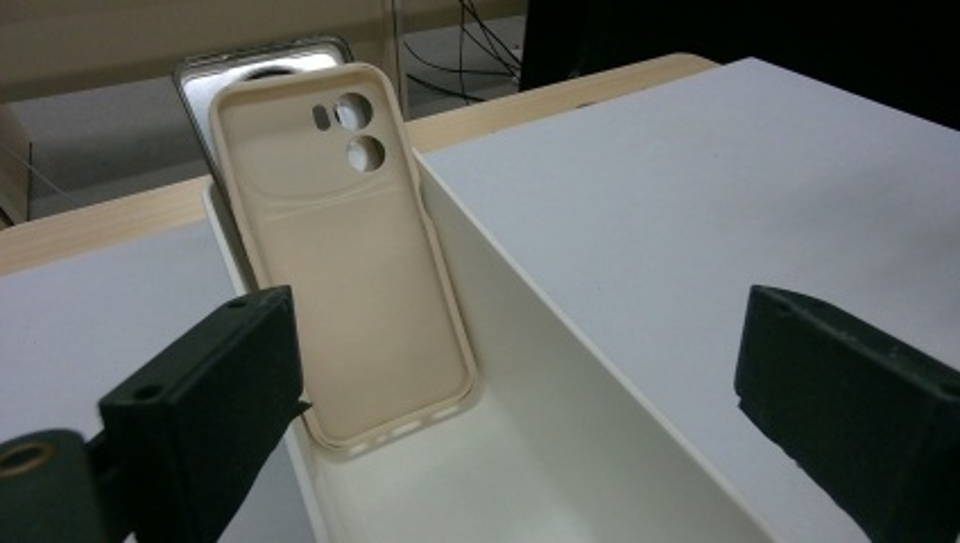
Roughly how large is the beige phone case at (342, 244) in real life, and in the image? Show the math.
True span ≈ 17.1 cm
Edges: (287, 78), (405, 430)
Span in pixels = sqrt((405 - 287)^2 + (430 - 78)^2) = 371 px
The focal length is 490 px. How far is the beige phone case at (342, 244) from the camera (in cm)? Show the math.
Distance from the camera = focal length * true span / span in pixels = 490 * 17.1 / 371 = 22.6 cm
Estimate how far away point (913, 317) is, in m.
0.302
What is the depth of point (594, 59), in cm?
147.9
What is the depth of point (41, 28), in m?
1.190
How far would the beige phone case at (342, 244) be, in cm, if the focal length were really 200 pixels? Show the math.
Distance from the camera = focal length * true span / span in pixels = 200 * 17.1 / 371 = 9.2 cm
